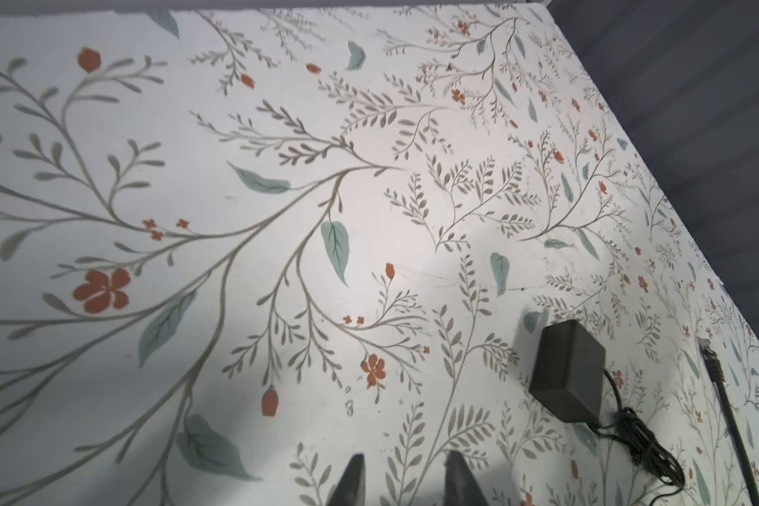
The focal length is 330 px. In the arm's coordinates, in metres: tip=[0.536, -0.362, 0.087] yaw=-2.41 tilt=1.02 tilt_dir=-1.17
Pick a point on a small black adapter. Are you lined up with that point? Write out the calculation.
Small black adapter: at (571, 356)
Spot straight below the gripper: (338, 470)
Error right in the picture ≈ 0.134 m
Error up in the picture ≈ 0.055 m
Picture right, in the arm's axes = (cos(yaw), sin(yaw)) = (cos(-2.41), sin(-2.41)) = (-0.744, -0.668)
Picture up, in the arm's axes = (-sin(yaw), cos(yaw)) = (0.668, -0.744)
Move = error right · picture right + error up · picture up = 0.134 · (-0.744, -0.668) + 0.055 · (0.668, -0.744) = (-0.063, -0.130) m
New position = tip + move = (0.536, -0.362) + (-0.063, -0.130) = (0.473, -0.492) m
Length of the move = √((-0.063)² + (-0.130)²) = 0.144 m
Lined up (within 0.02 m)? 0.144 ≥ 0.02, so no
